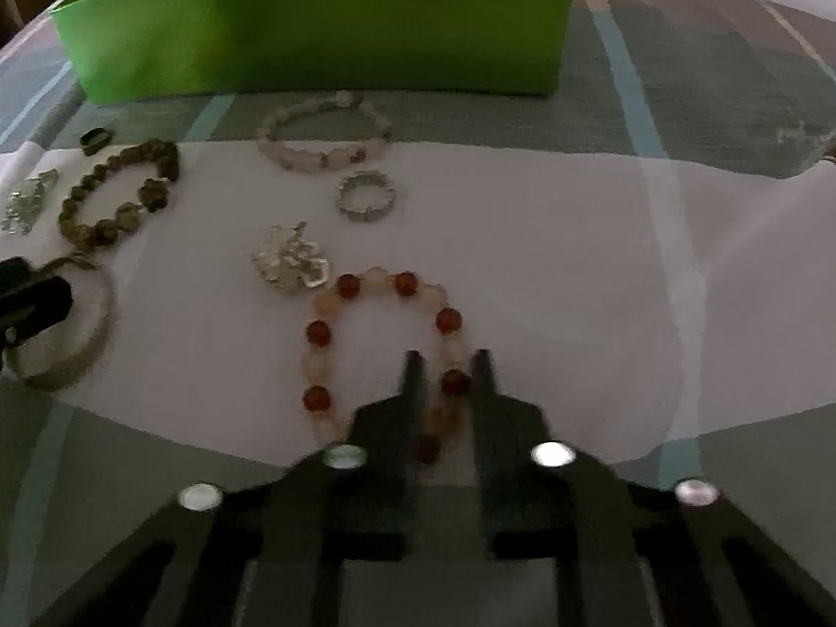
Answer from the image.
Which side of centre would the striped cloth at pixel <647, 251> appear on in a copy of this photo wrongly mirrored left-to-right twice, right or left? Answer in JSON. Answer: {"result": "right"}
Which side, left or right, should the arm veer to deliberately nudge the silver brooch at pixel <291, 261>? Answer in JSON. Answer: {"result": "left"}
If this picture were projected onto a screen, which side would the striped cloth at pixel <647, 251> be on for the audience in front: left or right? Answer in JSON. Answer: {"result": "right"}
